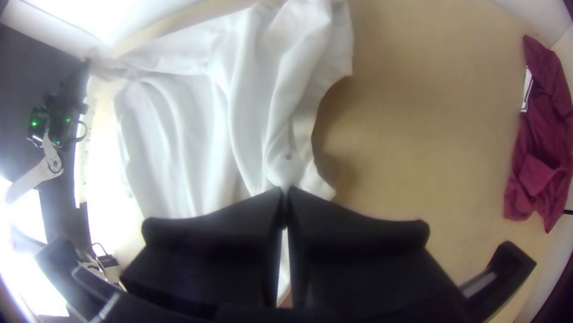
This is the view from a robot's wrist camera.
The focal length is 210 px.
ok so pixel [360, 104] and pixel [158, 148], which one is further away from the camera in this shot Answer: Pixel [158, 148]
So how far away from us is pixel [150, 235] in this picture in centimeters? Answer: 3.6 cm
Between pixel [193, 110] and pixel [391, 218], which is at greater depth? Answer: Pixel [193, 110]
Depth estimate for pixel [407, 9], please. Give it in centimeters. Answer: 20.1 cm
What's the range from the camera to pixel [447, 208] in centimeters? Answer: 16.0 cm
